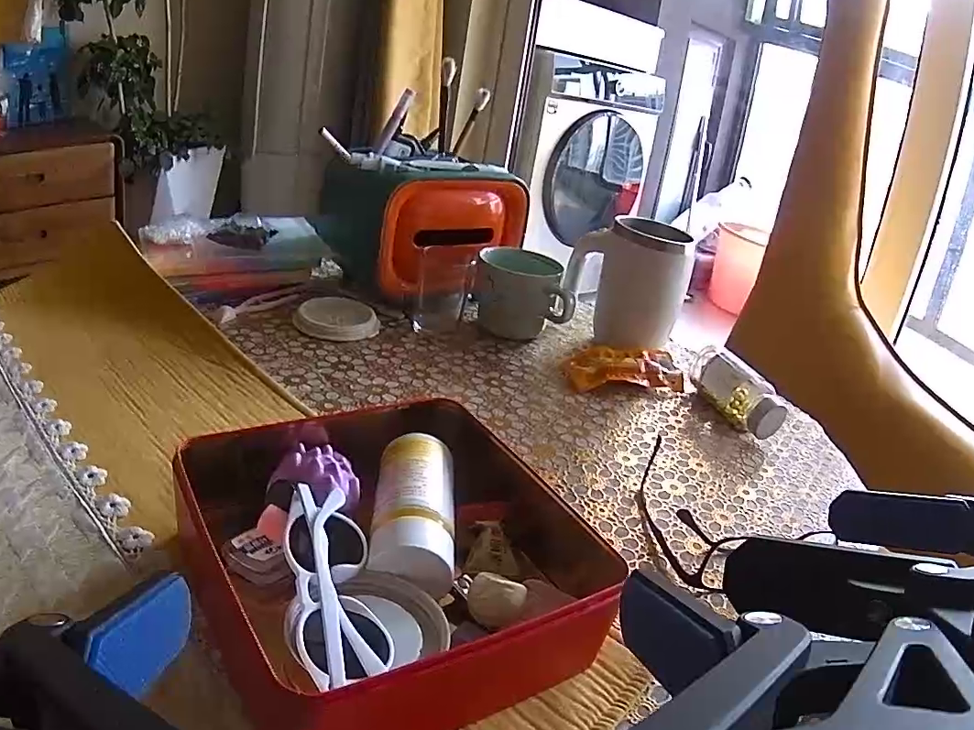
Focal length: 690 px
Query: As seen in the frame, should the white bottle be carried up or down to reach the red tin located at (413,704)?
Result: down
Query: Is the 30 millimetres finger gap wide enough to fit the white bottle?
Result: nope
